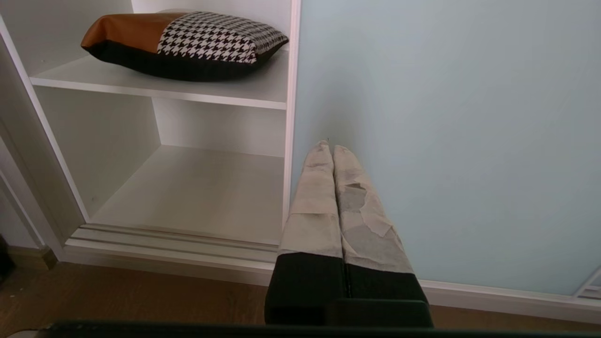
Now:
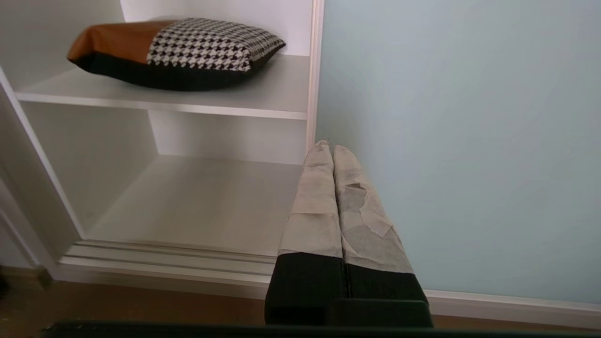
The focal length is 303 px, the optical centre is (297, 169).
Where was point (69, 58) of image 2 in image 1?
[83, 45]
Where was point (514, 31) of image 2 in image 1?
[504, 33]
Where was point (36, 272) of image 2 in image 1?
[42, 252]
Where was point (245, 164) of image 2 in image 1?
[245, 156]
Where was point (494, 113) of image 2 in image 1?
[485, 110]
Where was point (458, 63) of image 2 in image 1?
[452, 62]
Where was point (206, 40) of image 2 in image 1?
[214, 33]
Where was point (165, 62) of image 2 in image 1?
[174, 52]
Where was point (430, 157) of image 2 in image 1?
[423, 150]
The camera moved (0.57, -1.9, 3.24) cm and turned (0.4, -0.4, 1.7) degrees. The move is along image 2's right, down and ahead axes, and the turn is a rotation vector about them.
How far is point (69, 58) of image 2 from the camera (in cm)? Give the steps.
Match in image 1: (83, 45)
Lens distortion: small
Corrected for the turn = (83, 45) rotated by (-0.4, 0.4, -1.7) degrees = (83, 54)
Parallax in x = 83 − 69 = 14 px
Pixels from centre = 83 − 297 = -214 px
Depth = (focal length × move right − pixels from centre × move ahead) / parallax = (303 × 0.57 − (-214) × 3.24) / 14 = (172.71 − (-693.36)) / 14 = 866.07 / 14 = 61.9 cm
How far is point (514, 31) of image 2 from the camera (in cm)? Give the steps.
Match in image 1: (504, 33)
Lens distortion: too large to triangulate
Estimated depth ≈ 43.3 cm
